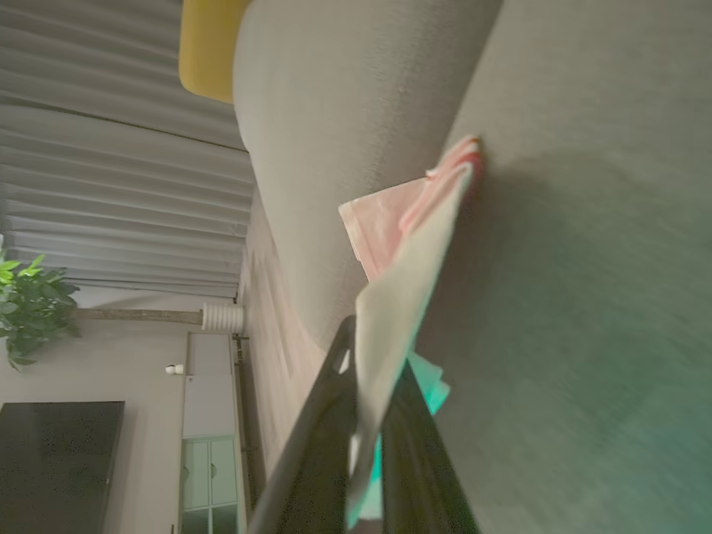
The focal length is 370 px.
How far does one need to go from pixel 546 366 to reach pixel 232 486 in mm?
2370

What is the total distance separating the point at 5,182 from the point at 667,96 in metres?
4.116

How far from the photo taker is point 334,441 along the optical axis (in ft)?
0.218

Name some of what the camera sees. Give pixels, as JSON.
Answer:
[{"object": "garment", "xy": [400, 282]}]

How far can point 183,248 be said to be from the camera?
3674 mm

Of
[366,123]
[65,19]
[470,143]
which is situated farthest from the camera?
[65,19]

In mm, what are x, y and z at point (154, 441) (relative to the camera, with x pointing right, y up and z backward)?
(-1373, -1189, -2405)

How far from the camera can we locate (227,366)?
9.215 ft

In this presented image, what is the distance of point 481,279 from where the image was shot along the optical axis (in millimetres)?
167

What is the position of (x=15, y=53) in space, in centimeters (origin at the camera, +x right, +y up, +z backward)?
(-239.5, 150.7, -260.5)

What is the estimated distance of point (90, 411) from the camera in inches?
95.36

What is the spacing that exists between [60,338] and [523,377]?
372.3 centimetres

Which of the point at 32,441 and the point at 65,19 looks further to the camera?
the point at 65,19

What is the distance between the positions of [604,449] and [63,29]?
12.246 feet

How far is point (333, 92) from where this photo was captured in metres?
0.467

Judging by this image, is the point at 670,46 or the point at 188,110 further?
the point at 188,110

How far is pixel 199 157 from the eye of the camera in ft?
10.866

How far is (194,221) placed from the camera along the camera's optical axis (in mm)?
3575
